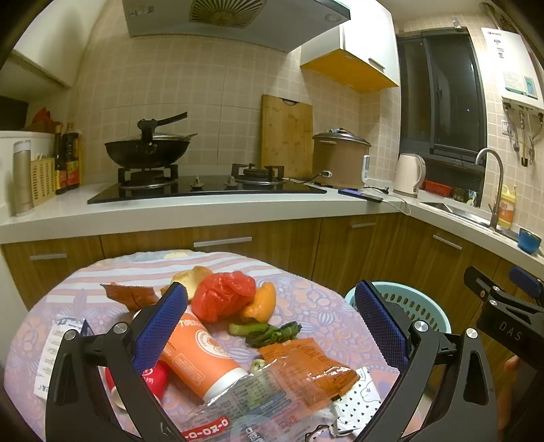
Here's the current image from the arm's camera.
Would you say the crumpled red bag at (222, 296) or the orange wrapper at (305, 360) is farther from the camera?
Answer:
the crumpled red bag
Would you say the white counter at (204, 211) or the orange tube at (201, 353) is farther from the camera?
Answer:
the white counter
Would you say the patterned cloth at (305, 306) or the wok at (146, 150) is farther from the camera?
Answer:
the wok
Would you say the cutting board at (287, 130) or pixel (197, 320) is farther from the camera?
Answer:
the cutting board at (287, 130)
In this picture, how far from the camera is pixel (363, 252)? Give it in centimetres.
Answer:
approx. 76.9 centimetres
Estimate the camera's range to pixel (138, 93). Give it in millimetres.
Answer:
approx. 675 millimetres
